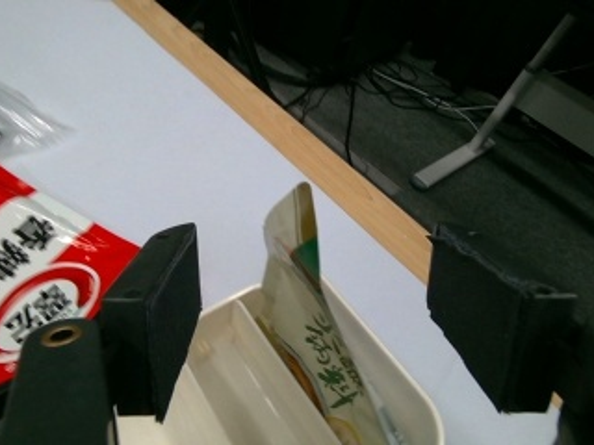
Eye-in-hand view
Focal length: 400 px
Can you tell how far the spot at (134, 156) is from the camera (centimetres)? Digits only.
39.2
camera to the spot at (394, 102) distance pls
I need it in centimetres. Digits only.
181.8
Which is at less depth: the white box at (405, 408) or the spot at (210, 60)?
white box at (405, 408)
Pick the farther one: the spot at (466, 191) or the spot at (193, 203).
spot at (466, 191)
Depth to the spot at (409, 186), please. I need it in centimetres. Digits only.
149.3
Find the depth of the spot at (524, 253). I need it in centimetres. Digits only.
141.0
